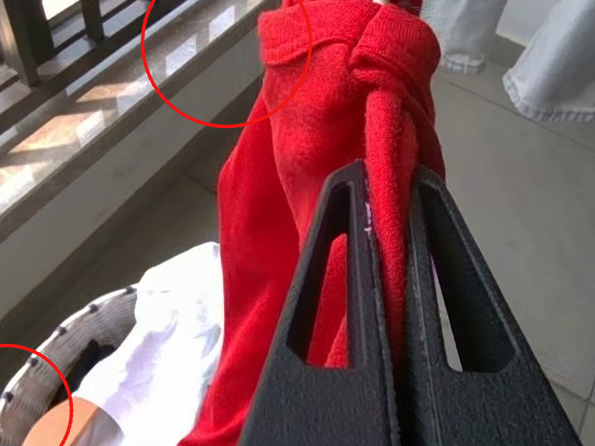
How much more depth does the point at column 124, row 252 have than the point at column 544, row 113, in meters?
Roughly 0.354 meters.
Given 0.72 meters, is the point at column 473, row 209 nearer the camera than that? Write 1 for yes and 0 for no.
0
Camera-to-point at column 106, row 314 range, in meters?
Roughly 0.706 meters.
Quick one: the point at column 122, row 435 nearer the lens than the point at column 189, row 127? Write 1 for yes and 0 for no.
1
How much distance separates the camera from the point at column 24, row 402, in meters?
Roughly 0.652 meters.
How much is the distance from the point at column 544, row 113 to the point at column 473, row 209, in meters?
Roughly 0.499 meters.
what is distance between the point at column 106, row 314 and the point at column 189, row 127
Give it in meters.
Roughly 0.554 meters.
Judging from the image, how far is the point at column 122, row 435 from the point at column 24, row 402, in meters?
Roughly 0.107 meters.
